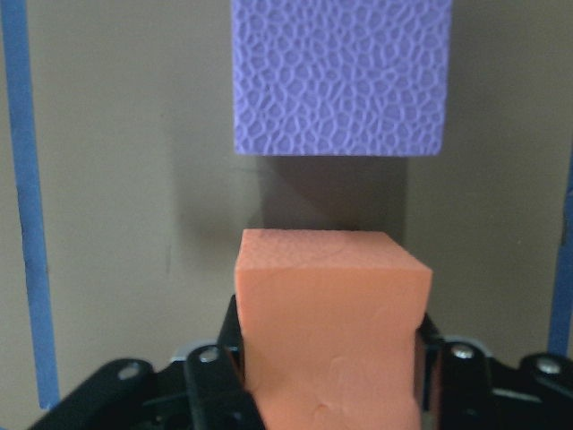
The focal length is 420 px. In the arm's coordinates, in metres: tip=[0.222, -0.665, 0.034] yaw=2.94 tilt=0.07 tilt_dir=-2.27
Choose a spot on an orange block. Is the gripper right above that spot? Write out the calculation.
Orange block: at (331, 302)
Spot straight below the gripper: (324, 315)
Error right in the picture ~ 0.000 m
Error up in the picture ~ 0.016 m
Picture right, in the arm's axes = (cos(yaw), sin(yaw)) = (cos(2.94), sin(2.94)) = (-0.980, 0.200)
Picture up, in the arm's axes = (-sin(yaw), cos(yaw)) = (-0.200, -0.980)
Move = error right * picture right + error up * picture up = 0.000 * (-0.980, 0.200) + 0.016 * (-0.200, -0.980) = (-0.003, -0.016) m
Target = tip + move = (0.222, -0.665) + (-0.003, -0.016) = (0.219, -0.681) m
Length of the move = sqrt((-0.003)**2 + (-0.016)**2) = 0.016 m
Lined up (within 0.02 m)? 0.016 < 0.02, so yes
